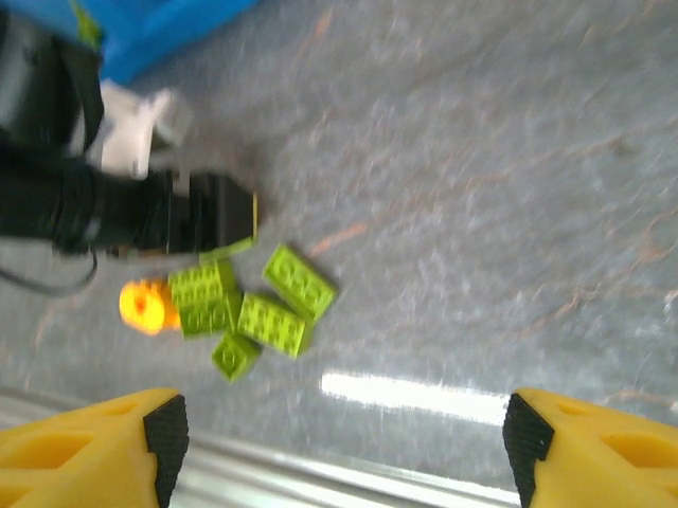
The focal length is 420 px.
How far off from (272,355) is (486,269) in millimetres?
200

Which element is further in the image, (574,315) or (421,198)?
(421,198)

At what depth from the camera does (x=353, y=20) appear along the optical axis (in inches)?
12.64

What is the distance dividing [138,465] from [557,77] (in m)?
0.30

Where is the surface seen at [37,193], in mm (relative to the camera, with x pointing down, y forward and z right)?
(-32, 229, -171)

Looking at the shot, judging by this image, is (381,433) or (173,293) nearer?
(381,433)

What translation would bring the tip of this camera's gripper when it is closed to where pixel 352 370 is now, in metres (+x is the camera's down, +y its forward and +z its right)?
(0.062, 0.242, 0.007)

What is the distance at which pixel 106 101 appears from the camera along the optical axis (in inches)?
12.12

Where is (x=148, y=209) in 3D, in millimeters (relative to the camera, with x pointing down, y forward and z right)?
(-29, 286, -135)

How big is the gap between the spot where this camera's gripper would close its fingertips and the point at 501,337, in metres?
0.22

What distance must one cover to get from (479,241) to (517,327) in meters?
0.06

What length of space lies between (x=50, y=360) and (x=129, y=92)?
355 millimetres

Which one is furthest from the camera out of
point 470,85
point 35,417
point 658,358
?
point 35,417

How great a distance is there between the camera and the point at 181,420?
92 millimetres

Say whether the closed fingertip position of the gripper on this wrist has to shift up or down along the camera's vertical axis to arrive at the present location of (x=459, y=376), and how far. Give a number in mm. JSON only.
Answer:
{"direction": "down", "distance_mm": 55}

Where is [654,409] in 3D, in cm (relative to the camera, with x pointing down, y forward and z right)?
(9.5, 24.7, 18.7)

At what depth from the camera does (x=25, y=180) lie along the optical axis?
0.731 feet

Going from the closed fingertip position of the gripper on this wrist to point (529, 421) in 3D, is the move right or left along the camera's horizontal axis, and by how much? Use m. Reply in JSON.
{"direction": "right", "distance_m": 0.037}

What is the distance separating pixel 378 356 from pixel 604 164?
20.3 cm

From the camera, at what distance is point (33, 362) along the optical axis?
0.54m

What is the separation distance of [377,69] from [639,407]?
0.29m

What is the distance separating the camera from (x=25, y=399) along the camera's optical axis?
0.56 meters

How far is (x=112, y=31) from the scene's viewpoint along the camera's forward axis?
0.35 meters

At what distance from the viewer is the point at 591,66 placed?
0.25 meters

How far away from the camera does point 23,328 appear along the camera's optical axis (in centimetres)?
55.1

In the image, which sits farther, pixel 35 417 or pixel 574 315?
pixel 35 417

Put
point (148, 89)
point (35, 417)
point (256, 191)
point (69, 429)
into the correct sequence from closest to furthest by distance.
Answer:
point (69, 429)
point (256, 191)
point (148, 89)
point (35, 417)
